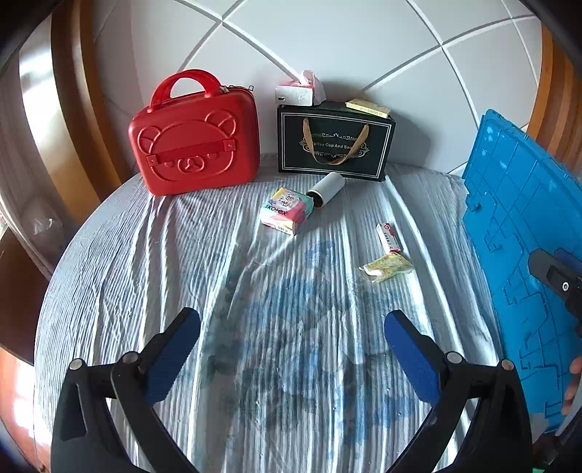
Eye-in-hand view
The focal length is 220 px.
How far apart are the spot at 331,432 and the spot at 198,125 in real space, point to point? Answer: Somewhere around 0.566 meters.
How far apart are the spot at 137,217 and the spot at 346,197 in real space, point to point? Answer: Somewhere around 0.524 meters.
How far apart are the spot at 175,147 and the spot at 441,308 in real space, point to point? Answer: Somewhere around 0.606 meters.
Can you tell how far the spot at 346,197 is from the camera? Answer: Roughly 0.505 meters from the viewpoint.
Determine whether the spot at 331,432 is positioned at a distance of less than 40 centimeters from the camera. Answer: yep
